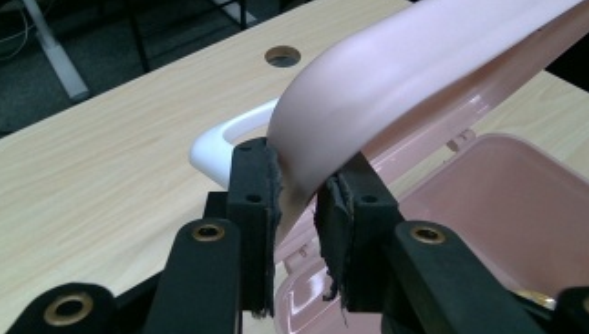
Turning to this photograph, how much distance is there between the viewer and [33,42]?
61.64 inches

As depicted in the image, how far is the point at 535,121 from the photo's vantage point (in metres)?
0.484

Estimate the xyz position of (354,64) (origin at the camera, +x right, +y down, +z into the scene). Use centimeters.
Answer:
(1.1, -1.9, 7.4)

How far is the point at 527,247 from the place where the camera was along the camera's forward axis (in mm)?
324

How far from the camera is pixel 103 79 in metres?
1.448

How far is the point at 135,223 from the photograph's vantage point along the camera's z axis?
37.4cm

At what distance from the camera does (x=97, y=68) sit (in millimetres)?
1485

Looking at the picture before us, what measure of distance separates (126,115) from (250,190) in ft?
1.429

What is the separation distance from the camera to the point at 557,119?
0.487 m

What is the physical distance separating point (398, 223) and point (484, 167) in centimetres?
26.4

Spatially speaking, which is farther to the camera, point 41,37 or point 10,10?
point 10,10

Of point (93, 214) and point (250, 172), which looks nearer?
point (250, 172)

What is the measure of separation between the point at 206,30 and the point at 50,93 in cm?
67.8

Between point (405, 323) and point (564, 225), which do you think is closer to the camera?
point (405, 323)

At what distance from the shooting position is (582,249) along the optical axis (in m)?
0.289

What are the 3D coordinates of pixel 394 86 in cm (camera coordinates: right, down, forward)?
(1.8, -1.5, 7.3)

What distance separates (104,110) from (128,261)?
8.35 inches

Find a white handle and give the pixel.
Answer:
[227,137]
